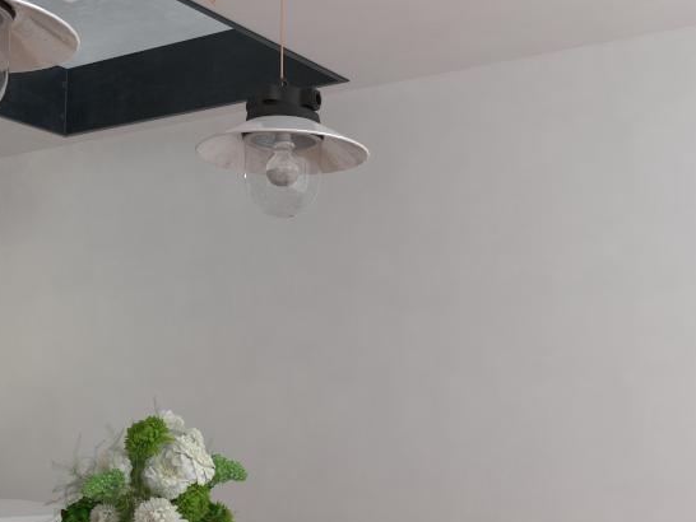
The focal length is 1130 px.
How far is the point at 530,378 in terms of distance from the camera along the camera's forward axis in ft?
12.7

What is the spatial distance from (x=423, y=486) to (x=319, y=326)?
772 millimetres

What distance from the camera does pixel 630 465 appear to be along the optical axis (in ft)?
11.9

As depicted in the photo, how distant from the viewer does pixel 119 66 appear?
5031mm

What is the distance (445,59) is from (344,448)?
1491mm

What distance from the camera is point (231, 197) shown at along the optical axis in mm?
4754

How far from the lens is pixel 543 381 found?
12.6ft

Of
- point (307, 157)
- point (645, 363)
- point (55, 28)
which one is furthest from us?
point (645, 363)

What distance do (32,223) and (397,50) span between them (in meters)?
2.23

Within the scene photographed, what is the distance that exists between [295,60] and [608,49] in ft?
4.09

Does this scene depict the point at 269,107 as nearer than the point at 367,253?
Yes

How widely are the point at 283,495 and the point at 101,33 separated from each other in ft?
6.69

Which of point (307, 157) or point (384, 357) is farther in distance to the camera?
point (384, 357)

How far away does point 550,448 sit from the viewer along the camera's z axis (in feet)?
12.5

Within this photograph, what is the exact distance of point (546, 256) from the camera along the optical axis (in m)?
3.91

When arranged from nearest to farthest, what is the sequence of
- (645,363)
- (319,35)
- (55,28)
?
1. (55,28)
2. (645,363)
3. (319,35)

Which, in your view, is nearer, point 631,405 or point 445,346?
point 631,405

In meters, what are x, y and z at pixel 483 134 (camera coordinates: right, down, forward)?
(0.49, -0.46, 4.13)

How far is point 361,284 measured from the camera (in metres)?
4.33

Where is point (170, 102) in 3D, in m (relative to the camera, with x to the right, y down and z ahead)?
(-0.74, -0.66, 4.83)

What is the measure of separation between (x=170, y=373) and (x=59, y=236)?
959mm

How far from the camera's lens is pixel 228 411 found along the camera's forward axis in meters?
4.60

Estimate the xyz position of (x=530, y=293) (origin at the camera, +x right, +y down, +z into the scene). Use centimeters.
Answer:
(64, 11, 393)
